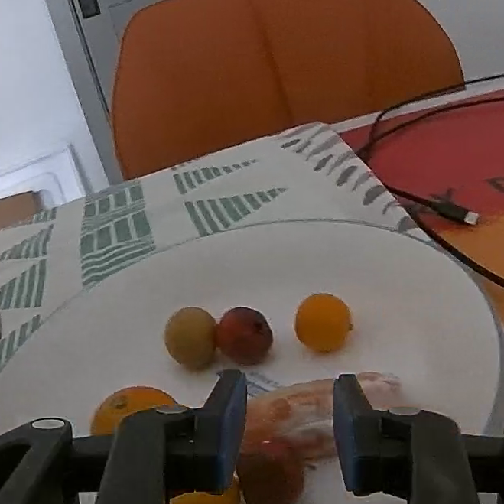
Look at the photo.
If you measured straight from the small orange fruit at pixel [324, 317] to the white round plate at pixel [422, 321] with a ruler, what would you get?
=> 42 mm
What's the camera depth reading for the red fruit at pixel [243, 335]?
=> 244 mm
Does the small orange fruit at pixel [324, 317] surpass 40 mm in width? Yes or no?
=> No
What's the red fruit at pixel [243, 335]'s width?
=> 25 mm
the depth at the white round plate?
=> 218 mm
